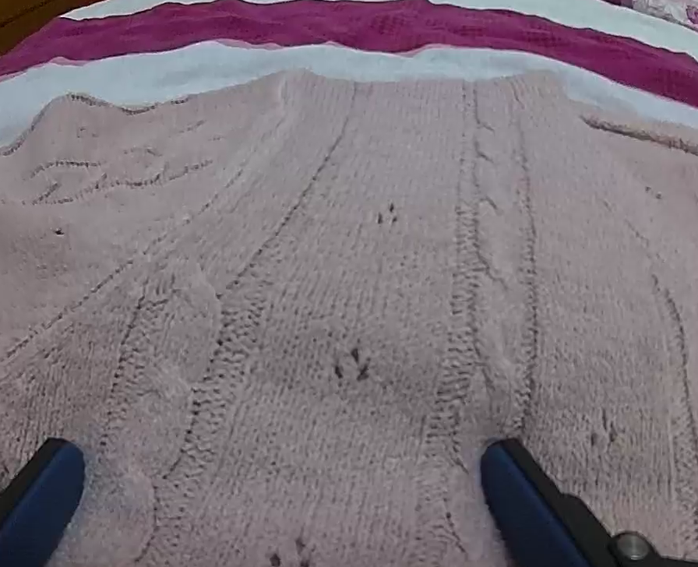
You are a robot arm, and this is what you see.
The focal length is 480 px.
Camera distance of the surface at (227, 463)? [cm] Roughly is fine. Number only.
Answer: 9
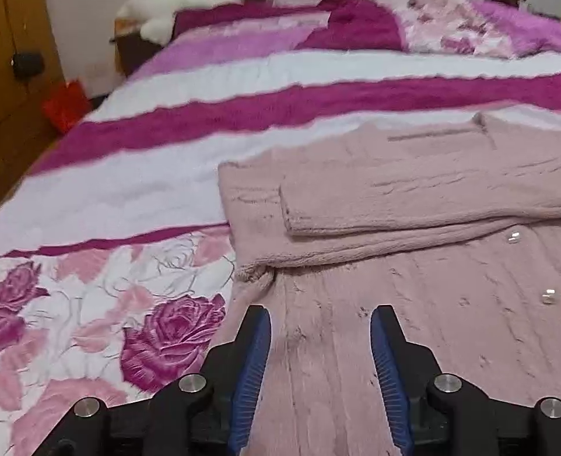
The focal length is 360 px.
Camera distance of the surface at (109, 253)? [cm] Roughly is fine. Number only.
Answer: 32
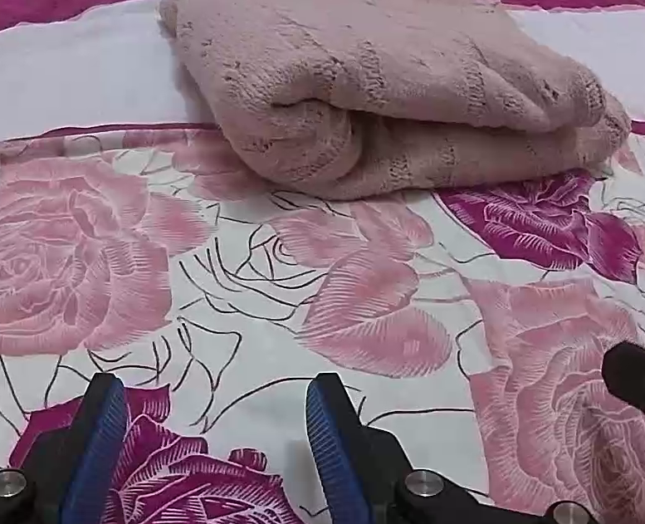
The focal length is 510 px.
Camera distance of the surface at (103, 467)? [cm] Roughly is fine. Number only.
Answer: 9
